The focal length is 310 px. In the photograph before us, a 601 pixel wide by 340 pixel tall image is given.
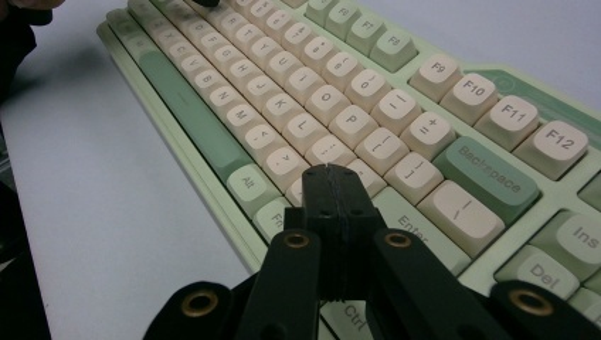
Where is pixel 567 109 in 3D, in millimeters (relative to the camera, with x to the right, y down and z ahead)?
(115, -26, 131)

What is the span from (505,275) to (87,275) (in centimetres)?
19.1

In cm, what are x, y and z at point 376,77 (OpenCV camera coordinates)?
(3.7, -4.5, 15.0)

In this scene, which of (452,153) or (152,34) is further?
(152,34)

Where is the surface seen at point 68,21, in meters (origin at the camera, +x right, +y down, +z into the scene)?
(-0.223, -0.143, 0.295)

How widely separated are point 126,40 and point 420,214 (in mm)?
221

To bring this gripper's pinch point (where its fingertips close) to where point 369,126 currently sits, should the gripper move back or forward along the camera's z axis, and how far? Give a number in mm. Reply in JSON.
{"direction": "forward", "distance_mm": 30}

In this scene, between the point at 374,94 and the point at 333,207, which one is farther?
the point at 374,94

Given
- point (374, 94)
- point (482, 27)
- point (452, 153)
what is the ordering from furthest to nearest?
1. point (482, 27)
2. point (374, 94)
3. point (452, 153)

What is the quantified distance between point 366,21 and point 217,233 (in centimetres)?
13.9

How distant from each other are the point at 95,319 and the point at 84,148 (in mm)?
116

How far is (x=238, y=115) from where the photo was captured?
16.0 cm

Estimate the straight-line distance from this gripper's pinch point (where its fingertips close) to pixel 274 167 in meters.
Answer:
0.035

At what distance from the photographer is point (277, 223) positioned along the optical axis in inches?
5.06

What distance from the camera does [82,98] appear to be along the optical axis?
233mm

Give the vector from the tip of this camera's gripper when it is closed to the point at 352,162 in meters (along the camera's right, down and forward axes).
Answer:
(0.014, -0.010, 0.023)

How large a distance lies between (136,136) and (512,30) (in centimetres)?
25.7

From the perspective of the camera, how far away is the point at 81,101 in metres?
0.232

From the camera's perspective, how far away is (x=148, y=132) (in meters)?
0.204

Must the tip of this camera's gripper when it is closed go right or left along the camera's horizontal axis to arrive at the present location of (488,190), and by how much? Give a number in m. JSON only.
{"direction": "right", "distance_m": 0.062}

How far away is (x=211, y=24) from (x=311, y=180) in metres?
0.168

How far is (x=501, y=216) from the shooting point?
0.115 m

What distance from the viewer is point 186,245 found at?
0.523 ft

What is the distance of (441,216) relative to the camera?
117 millimetres

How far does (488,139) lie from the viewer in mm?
132

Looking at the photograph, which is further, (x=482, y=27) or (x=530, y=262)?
(x=482, y=27)

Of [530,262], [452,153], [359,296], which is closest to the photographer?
[359,296]
